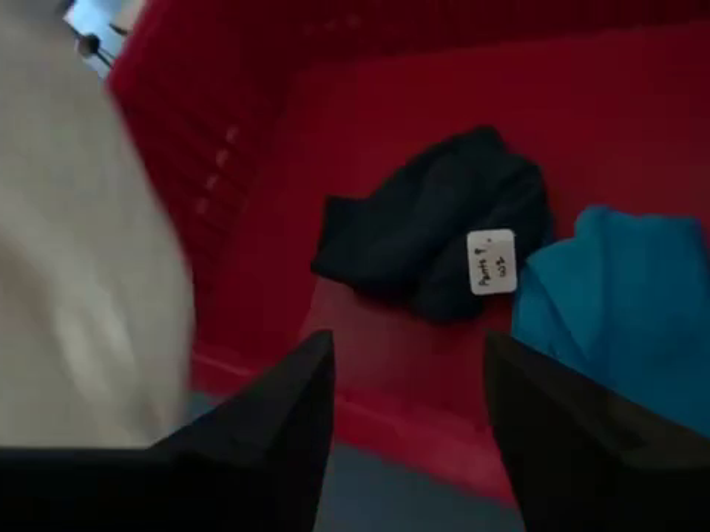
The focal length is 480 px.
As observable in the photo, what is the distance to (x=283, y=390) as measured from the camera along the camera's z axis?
74mm

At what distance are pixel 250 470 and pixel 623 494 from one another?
0.04 metres

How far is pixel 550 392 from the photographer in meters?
0.07

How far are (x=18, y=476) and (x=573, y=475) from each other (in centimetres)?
6.7

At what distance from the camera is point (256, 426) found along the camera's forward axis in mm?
63

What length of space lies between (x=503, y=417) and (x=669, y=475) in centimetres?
4.2

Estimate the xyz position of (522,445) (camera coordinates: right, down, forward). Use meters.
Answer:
(0.030, 0.032, 0.085)

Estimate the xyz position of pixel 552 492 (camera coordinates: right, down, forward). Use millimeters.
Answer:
(31, 36, 75)

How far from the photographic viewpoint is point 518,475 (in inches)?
3.40

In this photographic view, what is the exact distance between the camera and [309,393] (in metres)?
0.08

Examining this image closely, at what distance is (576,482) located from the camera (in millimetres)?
68

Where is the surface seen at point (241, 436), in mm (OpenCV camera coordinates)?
(-14, 22, 61)

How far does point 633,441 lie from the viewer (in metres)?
0.06

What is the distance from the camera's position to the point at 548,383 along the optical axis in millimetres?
79

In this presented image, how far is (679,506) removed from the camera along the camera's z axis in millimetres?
49
